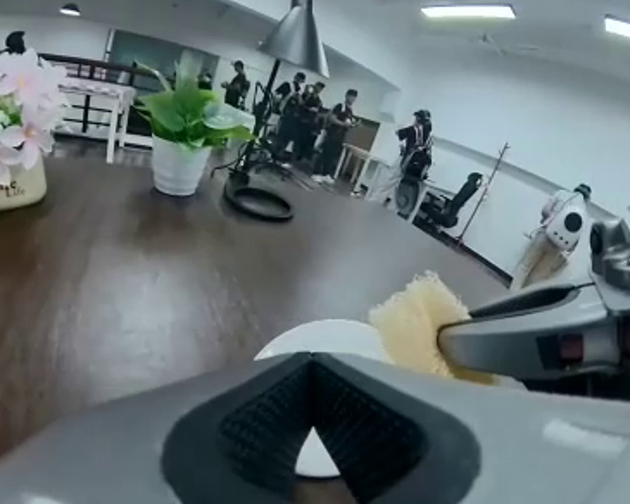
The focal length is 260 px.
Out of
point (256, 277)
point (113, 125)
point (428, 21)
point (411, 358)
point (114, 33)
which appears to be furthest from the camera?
point (428, 21)

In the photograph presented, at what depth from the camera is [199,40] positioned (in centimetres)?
298.8

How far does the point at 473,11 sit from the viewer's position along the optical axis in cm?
185.7

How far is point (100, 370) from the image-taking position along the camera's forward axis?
14.4 cm

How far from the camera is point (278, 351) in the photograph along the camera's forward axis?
0.207 m

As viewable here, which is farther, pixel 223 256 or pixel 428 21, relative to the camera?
pixel 428 21

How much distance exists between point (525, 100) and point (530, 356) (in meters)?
4.381

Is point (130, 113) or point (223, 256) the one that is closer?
point (223, 256)

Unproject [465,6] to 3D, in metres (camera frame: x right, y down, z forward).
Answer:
(1.644, -2.570, 1.848)

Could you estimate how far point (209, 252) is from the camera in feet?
1.034

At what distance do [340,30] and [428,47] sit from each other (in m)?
1.773

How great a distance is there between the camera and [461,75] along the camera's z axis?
3.306 m

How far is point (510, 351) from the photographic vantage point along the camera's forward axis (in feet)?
0.389

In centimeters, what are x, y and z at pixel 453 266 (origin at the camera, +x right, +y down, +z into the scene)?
(33.7, 4.0, 59.9)

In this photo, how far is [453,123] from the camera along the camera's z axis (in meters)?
3.543

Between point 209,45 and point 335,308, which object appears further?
point 209,45

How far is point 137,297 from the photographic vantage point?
21.1cm

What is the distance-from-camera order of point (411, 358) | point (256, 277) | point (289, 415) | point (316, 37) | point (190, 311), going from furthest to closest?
point (316, 37) > point (256, 277) > point (190, 311) > point (411, 358) > point (289, 415)

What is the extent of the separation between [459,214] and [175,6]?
5.215 metres

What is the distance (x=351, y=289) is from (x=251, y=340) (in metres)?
0.175

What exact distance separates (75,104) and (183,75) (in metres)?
3.678

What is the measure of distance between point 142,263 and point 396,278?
37.3 cm

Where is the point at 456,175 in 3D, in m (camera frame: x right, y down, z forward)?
(2.189, -1.147, 3.625)
